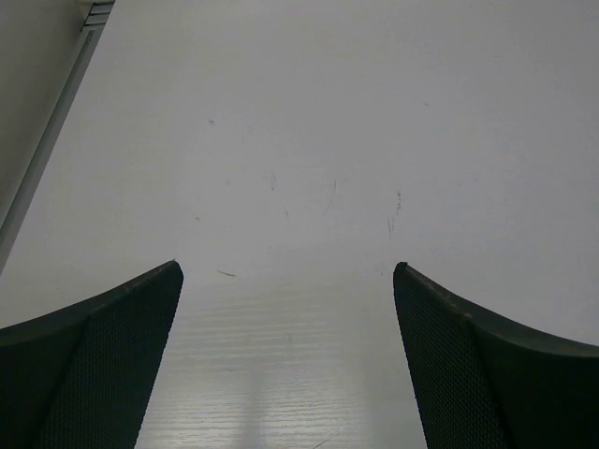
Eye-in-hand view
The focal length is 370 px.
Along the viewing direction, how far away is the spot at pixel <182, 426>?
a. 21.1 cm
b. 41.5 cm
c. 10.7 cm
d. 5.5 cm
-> a
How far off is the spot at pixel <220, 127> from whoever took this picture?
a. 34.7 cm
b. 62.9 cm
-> a
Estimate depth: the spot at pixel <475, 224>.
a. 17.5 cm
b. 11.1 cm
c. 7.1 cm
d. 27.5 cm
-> d
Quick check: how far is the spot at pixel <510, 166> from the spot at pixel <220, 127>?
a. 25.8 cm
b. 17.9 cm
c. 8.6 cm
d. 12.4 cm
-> a
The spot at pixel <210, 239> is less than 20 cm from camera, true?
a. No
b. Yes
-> a
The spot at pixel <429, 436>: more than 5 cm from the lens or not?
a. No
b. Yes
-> b
